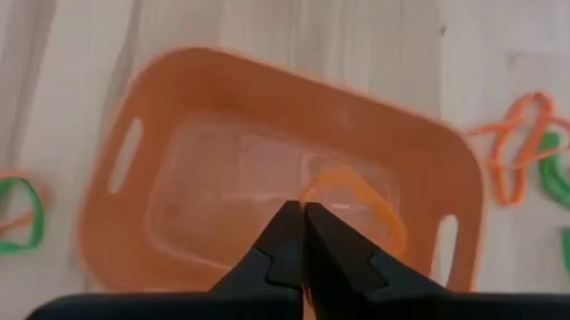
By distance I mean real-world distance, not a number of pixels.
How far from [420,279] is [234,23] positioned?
7.42 inches

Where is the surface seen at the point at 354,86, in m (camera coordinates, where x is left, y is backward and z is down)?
(-0.042, -0.219, -0.045)

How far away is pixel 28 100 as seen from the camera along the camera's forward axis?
185mm

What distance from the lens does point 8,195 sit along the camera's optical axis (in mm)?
174

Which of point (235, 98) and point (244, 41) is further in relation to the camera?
point (244, 41)

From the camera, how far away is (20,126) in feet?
0.598

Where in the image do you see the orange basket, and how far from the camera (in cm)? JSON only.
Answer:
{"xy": [281, 192], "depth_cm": 19.7}

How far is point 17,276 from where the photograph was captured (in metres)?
0.170

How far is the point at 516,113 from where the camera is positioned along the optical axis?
0.234 metres

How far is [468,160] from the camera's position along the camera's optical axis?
0.160 metres

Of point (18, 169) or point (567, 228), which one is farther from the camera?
point (567, 228)

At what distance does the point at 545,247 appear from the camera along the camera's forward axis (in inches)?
8.69

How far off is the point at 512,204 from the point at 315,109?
0.456 feet

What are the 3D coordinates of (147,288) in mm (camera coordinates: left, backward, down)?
(65, -166, 61)

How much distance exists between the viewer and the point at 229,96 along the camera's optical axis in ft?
0.604

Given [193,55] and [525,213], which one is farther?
[525,213]

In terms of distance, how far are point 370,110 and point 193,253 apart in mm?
113

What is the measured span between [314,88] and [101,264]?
4.91 inches
